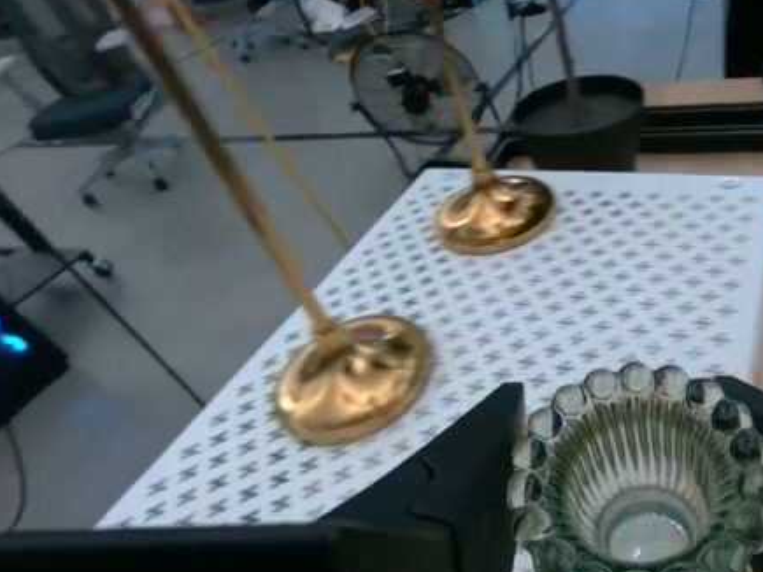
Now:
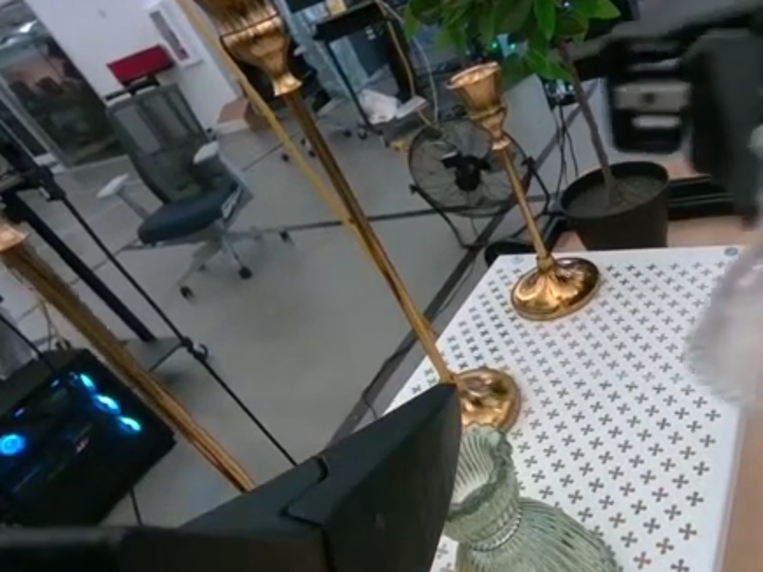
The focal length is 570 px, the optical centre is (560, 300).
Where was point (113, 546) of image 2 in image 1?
on the gripper
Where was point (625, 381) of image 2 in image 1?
[581, 347]
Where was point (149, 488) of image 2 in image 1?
[32, 420]
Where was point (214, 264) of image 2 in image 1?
[125, 171]
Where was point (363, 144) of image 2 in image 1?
[303, 54]
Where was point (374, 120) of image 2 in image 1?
[317, 28]
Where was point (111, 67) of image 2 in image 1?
out of view
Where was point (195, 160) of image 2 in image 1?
[98, 48]
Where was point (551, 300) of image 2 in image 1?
[488, 228]
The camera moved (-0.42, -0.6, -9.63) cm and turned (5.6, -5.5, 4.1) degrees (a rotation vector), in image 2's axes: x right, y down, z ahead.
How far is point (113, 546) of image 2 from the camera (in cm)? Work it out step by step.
Same point in image 1: it moves with the camera, so can't triangulate
Depth ≈ 3.5 cm
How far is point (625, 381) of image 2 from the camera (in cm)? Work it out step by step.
Same point in image 1: (581, 347)
Lens distortion: small
Without the rotation = (581, 347) rotated by (-5.6, 5.5, -4.1) degrees = (642, 401)
Disparity in y = 401 - 381 = 20 px
Pixels from centre = 401 - 300 = 101 px
Depth = (focal length · move down - pixels from centre · move ahead) / disparity = (570 · (-0.6) - 101 · (-9.63)) / 20 = (-342 - (-972.63)) / 20 = 630.63 / 20 = 31.5 cm
